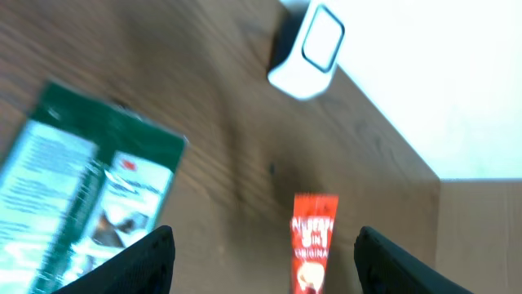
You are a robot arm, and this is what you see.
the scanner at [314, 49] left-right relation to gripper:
right
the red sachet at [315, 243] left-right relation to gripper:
right
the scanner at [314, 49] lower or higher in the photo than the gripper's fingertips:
higher
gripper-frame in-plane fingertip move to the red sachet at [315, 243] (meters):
right by 0.035, down by 0.060
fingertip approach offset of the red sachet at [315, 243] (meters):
0.056
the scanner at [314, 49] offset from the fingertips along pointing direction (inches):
13.3
